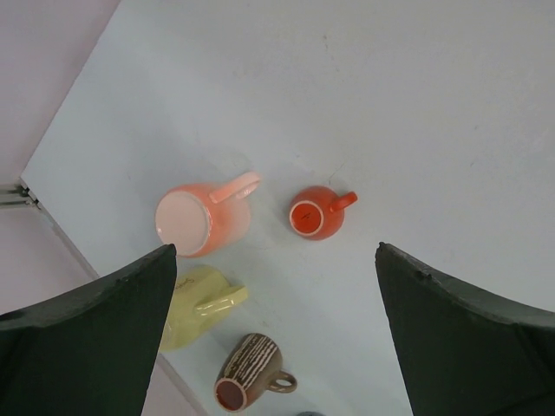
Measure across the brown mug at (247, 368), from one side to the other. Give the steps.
Physical size ≈ 6.9 cm
Edge pixels: (238, 343), (259, 398)
Size in pixels = √((259 − 238)² + (398 − 343)²) = 59 px
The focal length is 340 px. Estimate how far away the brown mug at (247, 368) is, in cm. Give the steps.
Depth = focal length × physical size / size in pixels = 340 × 6.9 / 59 = 39.8 cm
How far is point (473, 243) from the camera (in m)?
0.358
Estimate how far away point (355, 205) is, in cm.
39.5
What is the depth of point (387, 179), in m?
0.380
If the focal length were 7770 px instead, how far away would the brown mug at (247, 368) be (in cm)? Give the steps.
Depth = focal length × physical size / size in pixels = 7770 × 6.9 / 59 = 908.7 cm
